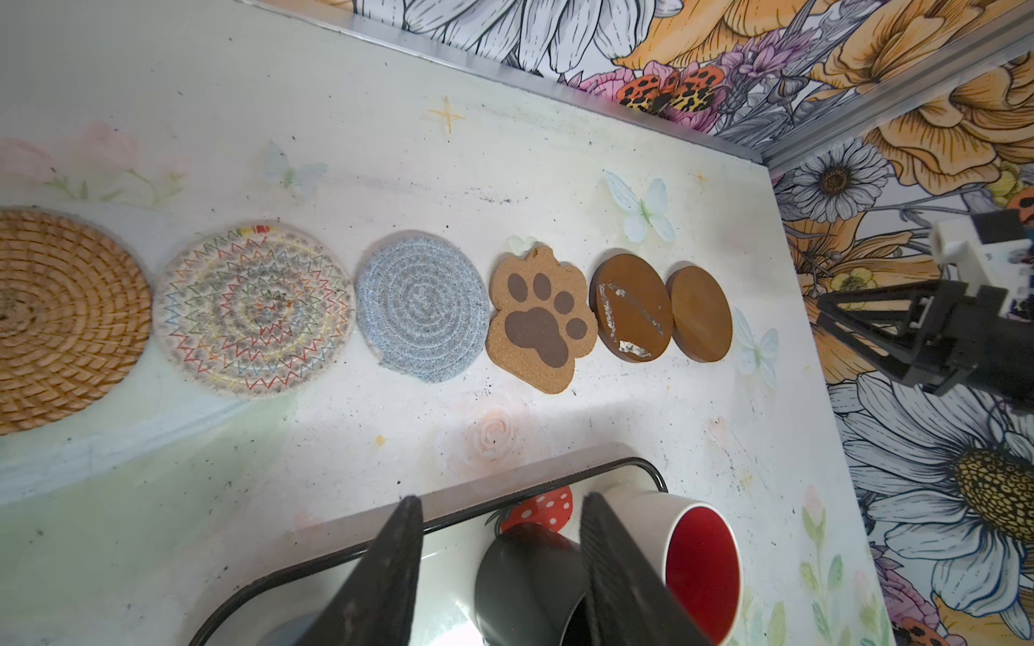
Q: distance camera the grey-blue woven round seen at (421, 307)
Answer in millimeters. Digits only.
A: 278
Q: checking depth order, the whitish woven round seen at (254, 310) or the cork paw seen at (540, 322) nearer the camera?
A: whitish woven round
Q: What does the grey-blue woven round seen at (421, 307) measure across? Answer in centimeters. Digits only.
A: 10
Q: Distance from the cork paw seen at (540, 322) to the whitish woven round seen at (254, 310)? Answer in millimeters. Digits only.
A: 212
